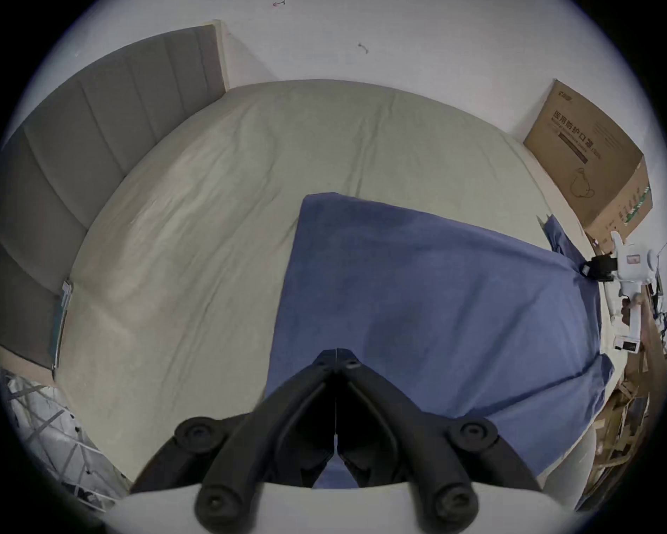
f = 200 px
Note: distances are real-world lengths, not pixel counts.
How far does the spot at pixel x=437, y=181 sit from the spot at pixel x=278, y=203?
My estimate is 233 mm.
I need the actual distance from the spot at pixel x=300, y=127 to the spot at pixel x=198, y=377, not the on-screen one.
About 407 mm.
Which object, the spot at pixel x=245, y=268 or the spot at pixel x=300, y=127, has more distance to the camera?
That would be the spot at pixel x=300, y=127.
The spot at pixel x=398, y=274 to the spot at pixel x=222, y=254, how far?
About 173 mm apart.
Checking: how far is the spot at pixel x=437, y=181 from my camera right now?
I'd say 261 mm.
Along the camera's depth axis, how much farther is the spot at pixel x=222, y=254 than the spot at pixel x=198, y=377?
Depth difference is 55 mm.
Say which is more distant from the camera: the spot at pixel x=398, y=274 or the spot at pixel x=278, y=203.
The more distant is the spot at pixel x=278, y=203.
